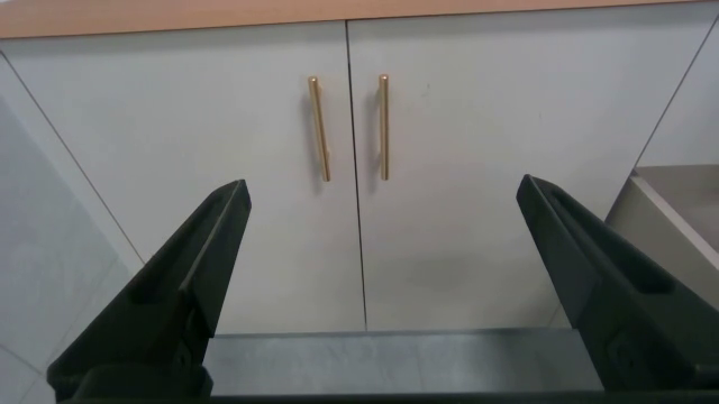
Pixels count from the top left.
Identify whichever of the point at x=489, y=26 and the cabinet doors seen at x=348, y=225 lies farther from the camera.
the cabinet doors seen at x=348, y=225
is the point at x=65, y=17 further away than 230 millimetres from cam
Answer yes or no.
yes
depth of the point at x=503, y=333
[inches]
33.5 inches
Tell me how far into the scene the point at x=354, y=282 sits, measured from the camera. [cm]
63.8 centimetres
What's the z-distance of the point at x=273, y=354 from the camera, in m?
0.840 metres
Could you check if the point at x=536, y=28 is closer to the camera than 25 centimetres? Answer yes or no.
no
